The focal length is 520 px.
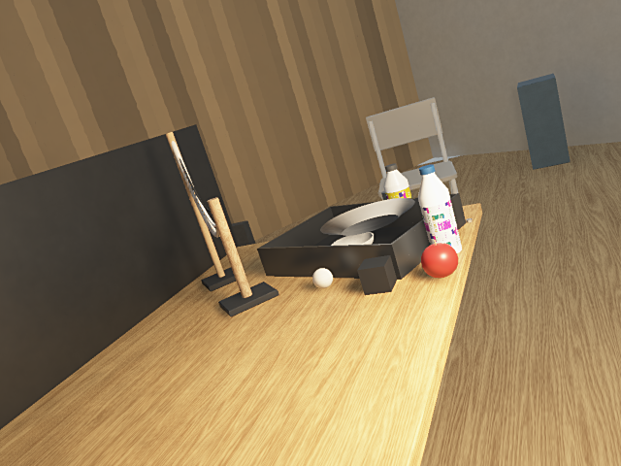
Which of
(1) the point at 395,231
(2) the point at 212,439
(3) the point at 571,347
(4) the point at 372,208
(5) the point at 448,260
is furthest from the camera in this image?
(3) the point at 571,347

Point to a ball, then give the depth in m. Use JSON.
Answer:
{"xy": [322, 278], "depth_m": 1.086}

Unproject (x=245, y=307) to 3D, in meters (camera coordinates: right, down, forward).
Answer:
(-0.138, 0.159, 1.122)

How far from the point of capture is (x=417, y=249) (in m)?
1.079

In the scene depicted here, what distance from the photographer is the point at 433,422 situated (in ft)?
5.520

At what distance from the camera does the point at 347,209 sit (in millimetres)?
1447

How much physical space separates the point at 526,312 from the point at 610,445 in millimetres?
807

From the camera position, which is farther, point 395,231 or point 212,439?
point 395,231

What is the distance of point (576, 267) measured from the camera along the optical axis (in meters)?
2.392

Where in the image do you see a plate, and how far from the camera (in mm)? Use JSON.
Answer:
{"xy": [368, 217], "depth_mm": 1147}

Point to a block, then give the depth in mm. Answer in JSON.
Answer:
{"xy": [377, 275], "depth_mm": 986}

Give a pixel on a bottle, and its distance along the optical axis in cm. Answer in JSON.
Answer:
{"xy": [438, 210], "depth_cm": 104.7}

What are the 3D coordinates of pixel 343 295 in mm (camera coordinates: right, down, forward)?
(65, 124, 1043)

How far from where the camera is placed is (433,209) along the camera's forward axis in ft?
3.440

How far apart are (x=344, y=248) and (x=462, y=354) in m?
1.122

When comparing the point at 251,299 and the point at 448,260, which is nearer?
the point at 448,260

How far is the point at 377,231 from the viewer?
1.374m

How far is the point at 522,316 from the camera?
213.5 cm

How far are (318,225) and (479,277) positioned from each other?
1.434 meters

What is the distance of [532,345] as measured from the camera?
1.923 meters

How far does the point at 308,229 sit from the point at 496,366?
0.940m
